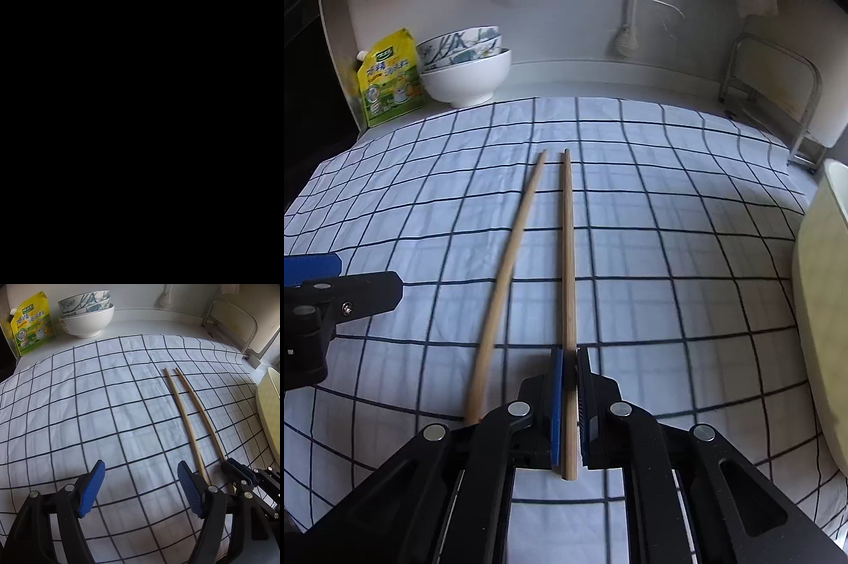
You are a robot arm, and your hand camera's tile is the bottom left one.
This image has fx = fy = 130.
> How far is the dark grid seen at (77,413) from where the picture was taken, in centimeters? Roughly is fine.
17 cm
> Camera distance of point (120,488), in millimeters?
133 mm
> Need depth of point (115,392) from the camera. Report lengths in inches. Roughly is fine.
7 in
